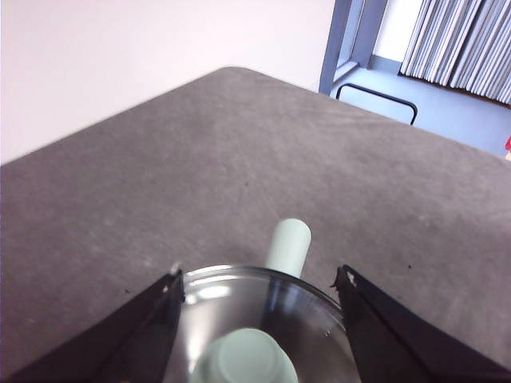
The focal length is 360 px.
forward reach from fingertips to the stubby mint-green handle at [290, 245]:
6 in
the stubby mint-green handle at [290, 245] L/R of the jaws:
Right
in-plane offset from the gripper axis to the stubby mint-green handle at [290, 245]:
1 in to the right / 3 in down
